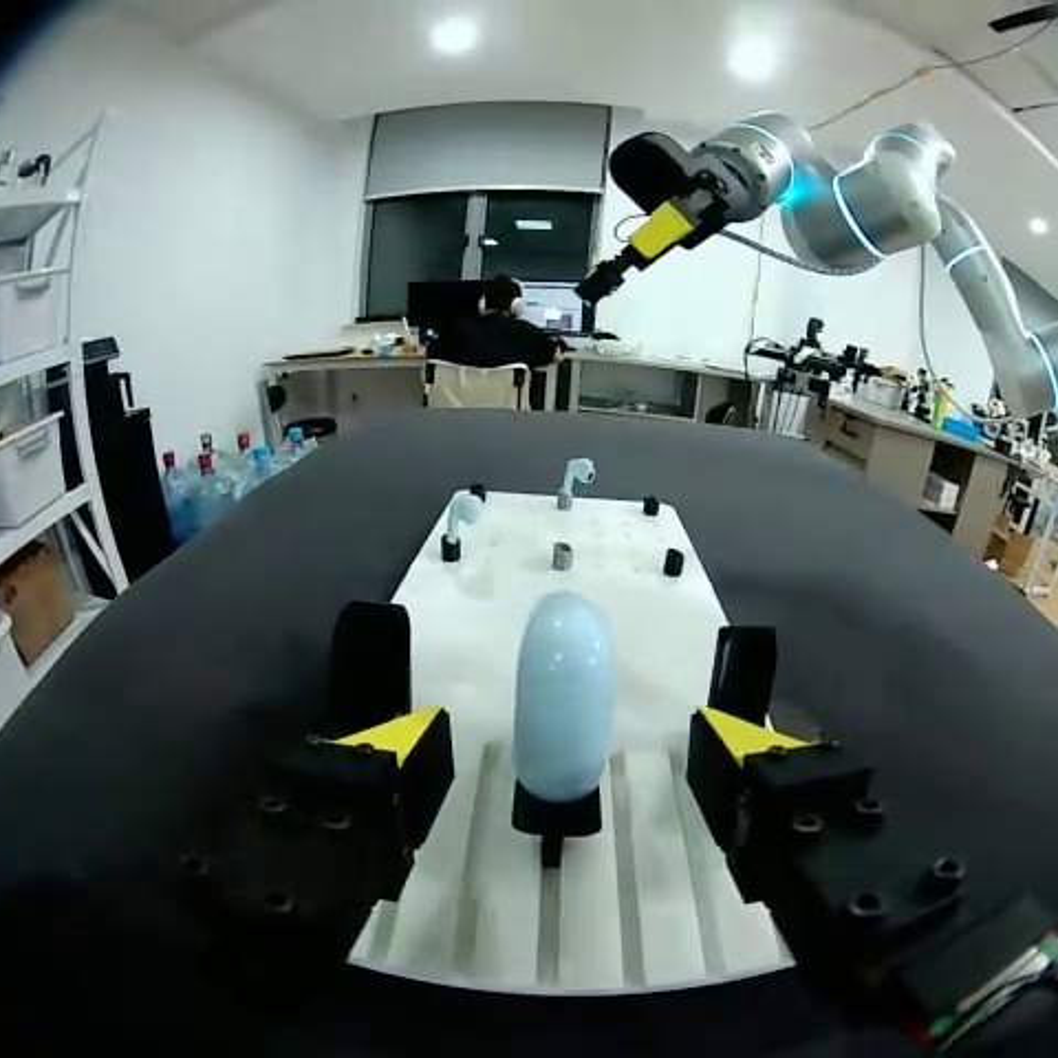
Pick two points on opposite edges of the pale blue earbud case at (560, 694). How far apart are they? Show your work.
True size ≈ 2.2 cm
Opposite edges: (514, 693), (613, 697)
Apparent size = √((613 − 514)² + (697 − 693)²) = 99 px
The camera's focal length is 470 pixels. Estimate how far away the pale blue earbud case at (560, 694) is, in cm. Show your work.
Distance from the camera = focal length × true size ÷ apparent size = 470 × 2.2 ÷ 99 = 10.4 cm
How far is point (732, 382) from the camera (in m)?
2.43
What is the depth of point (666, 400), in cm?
261.5
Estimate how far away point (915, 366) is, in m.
2.35
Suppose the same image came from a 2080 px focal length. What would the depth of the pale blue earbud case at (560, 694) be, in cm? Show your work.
Distance from the camera = focal length × true size ÷ apparent size = 2080 × 2.2 ÷ 99 = 46.2 cm
